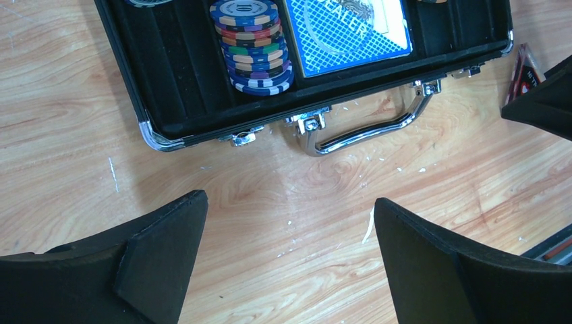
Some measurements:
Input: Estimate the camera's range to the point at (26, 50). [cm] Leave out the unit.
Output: 16.1
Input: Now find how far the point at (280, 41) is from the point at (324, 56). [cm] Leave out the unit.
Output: 3.4
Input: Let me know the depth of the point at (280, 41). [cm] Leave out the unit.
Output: 17.2
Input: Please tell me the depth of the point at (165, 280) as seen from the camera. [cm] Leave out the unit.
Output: 10.3
